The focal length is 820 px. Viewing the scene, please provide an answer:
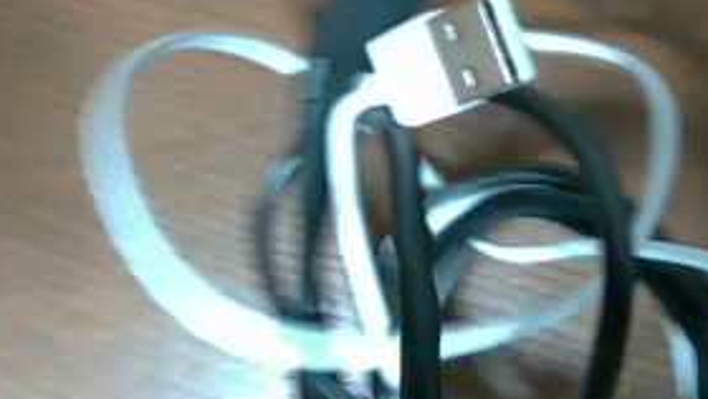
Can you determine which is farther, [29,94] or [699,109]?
[29,94]

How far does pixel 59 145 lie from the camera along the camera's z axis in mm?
232

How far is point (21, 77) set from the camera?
235mm

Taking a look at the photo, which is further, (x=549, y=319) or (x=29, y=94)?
(x=29, y=94)

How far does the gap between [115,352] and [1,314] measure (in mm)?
37

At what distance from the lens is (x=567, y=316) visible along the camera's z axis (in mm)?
194

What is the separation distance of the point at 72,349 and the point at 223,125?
0.252 ft

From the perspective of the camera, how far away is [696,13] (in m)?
0.186

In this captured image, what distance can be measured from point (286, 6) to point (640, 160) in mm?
96

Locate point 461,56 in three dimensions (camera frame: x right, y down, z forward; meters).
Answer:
(0.017, -0.022, 0.126)

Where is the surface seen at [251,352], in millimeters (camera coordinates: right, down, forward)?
(-26, 40, 216)

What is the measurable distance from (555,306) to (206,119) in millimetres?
102

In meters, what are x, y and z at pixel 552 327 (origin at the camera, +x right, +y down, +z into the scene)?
(0.048, 0.031, 0.195)

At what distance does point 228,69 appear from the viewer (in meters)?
0.218

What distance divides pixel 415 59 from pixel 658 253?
87 mm

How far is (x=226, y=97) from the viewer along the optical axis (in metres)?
0.218

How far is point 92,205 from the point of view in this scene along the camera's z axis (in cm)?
23.0

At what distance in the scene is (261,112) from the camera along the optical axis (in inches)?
8.50

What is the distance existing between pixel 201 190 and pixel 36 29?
66 millimetres

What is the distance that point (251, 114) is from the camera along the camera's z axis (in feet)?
0.710
